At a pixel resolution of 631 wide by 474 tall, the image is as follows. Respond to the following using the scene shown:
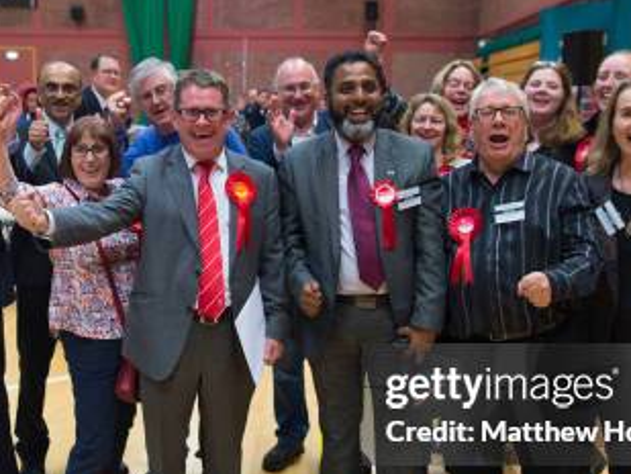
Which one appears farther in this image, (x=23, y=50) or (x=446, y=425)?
(x=23, y=50)

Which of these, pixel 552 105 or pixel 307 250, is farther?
pixel 552 105

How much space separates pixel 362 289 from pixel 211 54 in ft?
43.8

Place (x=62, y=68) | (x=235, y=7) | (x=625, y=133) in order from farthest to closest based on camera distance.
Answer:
(x=235, y=7) > (x=62, y=68) > (x=625, y=133)

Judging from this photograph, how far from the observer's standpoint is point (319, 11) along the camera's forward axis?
15.0 metres

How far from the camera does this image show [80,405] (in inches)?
99.8

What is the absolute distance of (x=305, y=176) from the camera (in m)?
2.59

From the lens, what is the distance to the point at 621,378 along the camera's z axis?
2.40 m

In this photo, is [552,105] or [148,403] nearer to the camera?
[148,403]

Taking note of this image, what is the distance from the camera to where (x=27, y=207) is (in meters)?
2.13

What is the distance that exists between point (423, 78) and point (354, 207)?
13311 millimetres

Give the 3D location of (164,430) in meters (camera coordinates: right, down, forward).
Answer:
(-0.50, 0.64, 2.53)

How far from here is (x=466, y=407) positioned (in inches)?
104

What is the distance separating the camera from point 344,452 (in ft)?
8.95

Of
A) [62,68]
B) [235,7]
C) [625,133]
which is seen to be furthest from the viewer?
[235,7]

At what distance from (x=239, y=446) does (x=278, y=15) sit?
13.3 meters

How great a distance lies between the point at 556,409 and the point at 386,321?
0.58 meters

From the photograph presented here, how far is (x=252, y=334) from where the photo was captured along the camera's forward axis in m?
2.53

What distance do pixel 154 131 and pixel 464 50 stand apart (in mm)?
12964

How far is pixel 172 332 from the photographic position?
2.42 meters

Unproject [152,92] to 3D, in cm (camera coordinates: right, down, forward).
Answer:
(-70, -61, 328)

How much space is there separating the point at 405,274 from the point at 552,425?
0.64 m

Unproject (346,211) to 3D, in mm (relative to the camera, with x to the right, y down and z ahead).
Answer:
(97, -82, 2573)
